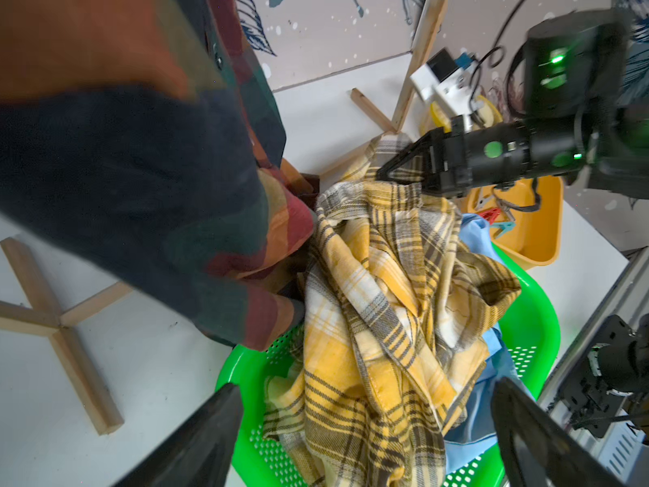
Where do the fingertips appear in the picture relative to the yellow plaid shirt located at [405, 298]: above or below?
below
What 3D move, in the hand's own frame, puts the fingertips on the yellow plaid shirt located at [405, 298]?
right: 42 mm, down: 79 mm, forward: 147 mm
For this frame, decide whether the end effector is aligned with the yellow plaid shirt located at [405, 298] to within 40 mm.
no
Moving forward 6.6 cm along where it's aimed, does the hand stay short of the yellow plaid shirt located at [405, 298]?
yes
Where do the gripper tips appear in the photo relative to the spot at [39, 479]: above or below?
above
